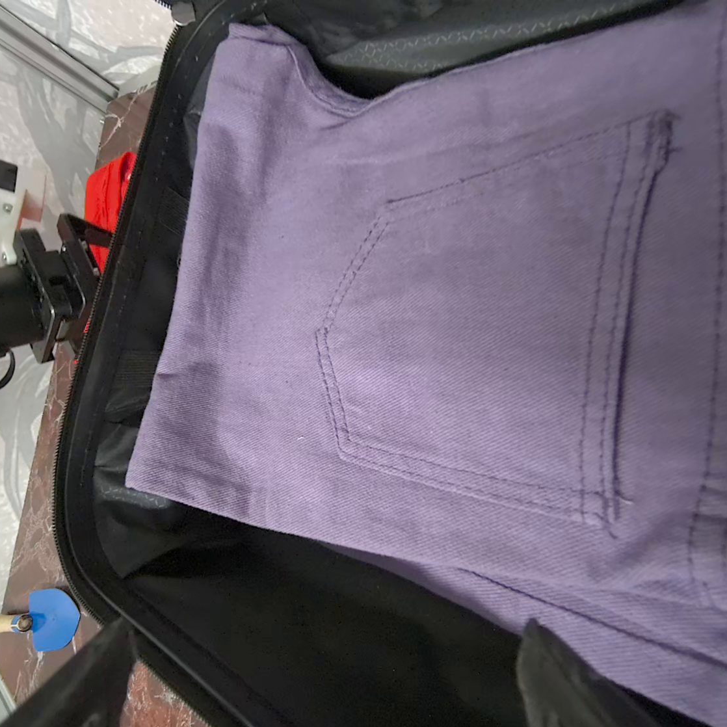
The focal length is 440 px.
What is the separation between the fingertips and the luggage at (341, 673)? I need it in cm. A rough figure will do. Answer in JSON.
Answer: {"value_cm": 13}
